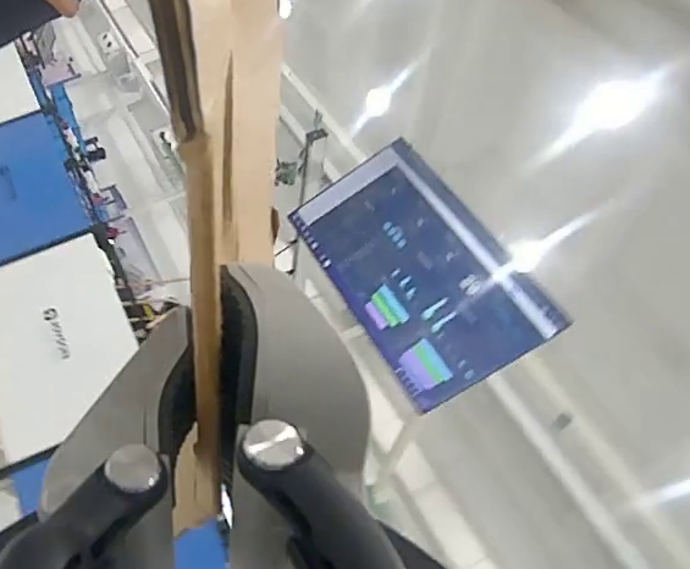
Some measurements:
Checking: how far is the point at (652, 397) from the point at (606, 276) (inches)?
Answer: That's roughly 32.4 inches.
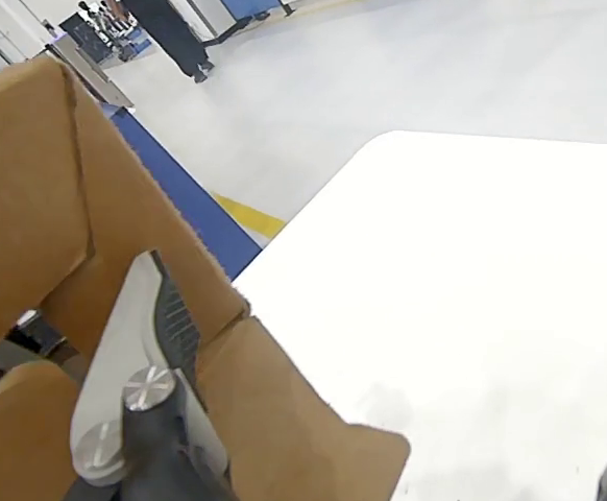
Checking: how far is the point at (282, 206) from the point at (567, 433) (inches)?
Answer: That's roughly 80.4 inches.
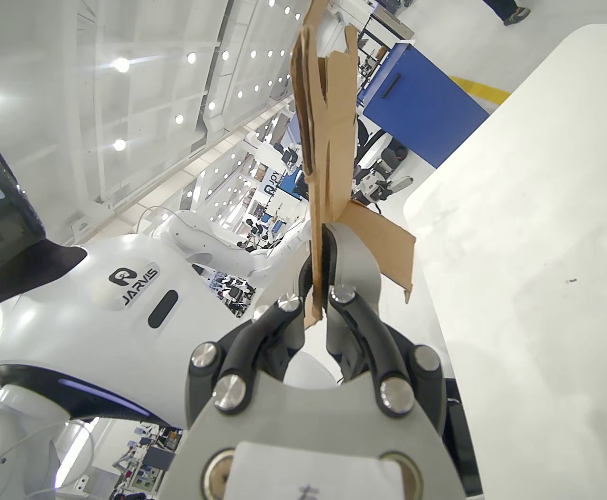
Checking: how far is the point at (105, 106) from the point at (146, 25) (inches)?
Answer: That's roughly 52.5 inches.
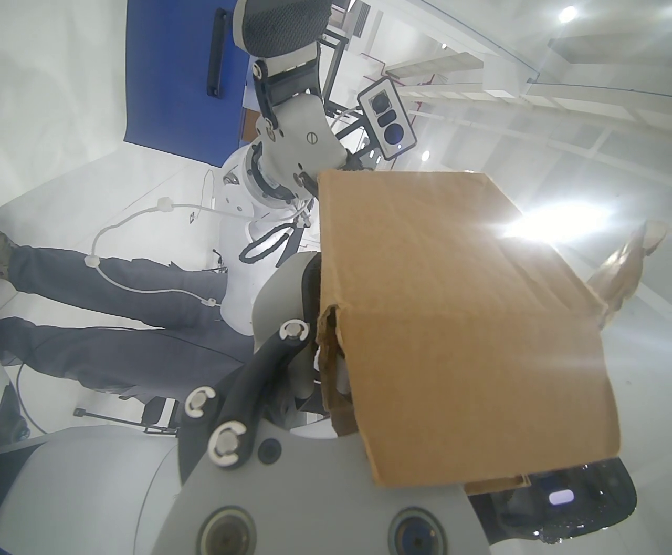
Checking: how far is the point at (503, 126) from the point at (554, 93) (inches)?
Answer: That's roughly 41.4 inches.
